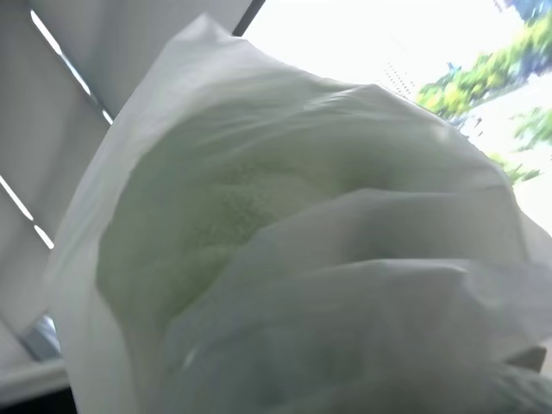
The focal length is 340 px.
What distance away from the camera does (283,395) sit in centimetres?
6.9

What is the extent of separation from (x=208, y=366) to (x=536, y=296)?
0.261 ft

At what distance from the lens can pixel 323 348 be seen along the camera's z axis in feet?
0.235

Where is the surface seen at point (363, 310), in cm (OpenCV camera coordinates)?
(2.0, 2.3, 7.4)

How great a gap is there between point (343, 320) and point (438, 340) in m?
0.019

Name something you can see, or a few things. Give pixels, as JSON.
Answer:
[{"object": "light-green towel", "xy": [202, 220]}]

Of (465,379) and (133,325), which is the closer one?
(465,379)

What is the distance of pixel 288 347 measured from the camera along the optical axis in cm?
7.3

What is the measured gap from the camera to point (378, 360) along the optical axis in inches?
2.66

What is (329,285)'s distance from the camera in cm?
7.8

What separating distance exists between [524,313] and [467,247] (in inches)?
0.91

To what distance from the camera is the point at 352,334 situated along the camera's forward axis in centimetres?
7.2

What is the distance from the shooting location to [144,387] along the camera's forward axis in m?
0.087

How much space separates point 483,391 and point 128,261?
94 mm

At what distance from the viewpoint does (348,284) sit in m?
0.077

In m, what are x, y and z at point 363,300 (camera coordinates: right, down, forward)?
(0.020, 0.021, 0.075)
